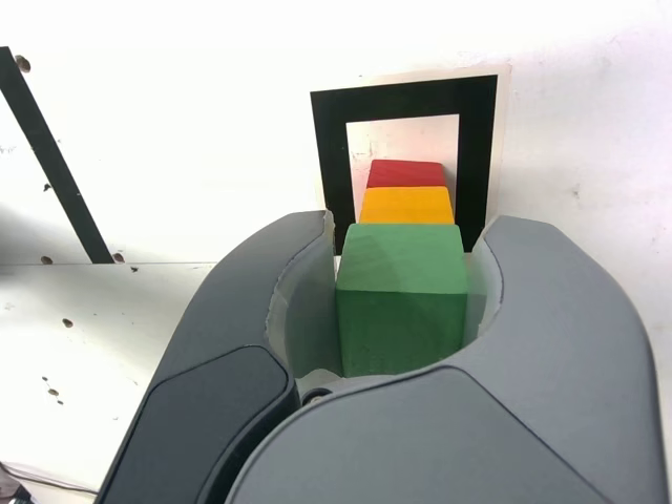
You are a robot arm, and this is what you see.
depth of the yellow cube near (x=407, y=206)
a. 11 inches
b. 7 inches
b
depth of the red cube near (x=407, y=174)
a. 5 inches
b. 15 inches
c. 9 inches
d. 28 inches
c
depth of the point at (x=566, y=144)
a. 24 inches
b. 14 inches
c. 9 inches
c
depth of the point at (x=600, y=195)
a. 9 inches
b. 6 inches
a
depth of the point at (x=654, y=96)
a. 8 inches
b. 16 inches
a
depth of the point at (x=280, y=105)
a. 16 inches
b. 9 inches
b
